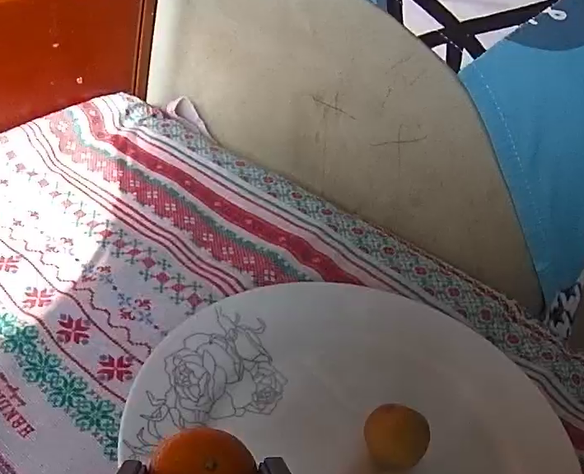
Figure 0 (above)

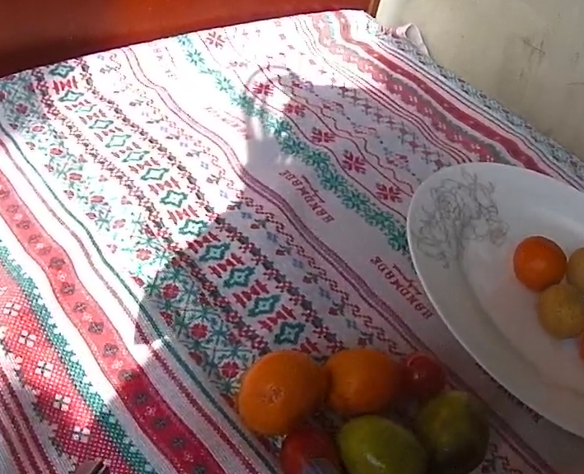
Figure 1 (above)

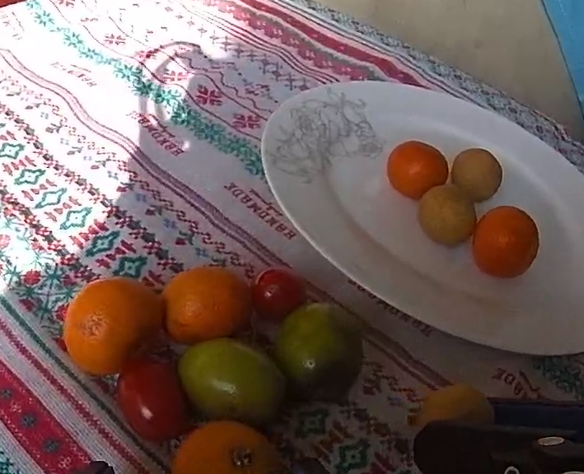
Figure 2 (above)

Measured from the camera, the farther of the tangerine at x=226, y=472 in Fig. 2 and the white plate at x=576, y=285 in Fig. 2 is the white plate.
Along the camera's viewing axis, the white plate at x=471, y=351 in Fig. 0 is 29.5 centimeters out.
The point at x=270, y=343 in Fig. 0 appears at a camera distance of 27.4 centimeters.
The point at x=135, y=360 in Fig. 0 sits 25.6 centimeters from the camera.
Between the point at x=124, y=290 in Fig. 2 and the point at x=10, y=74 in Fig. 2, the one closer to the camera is the point at x=124, y=290 in Fig. 2.
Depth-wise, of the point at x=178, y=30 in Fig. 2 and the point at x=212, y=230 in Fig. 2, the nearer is the point at x=212, y=230 in Fig. 2.
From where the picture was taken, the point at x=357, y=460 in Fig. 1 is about 19.8 centimeters away.
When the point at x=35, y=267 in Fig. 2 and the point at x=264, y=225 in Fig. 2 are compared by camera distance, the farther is the point at x=264, y=225 in Fig. 2.
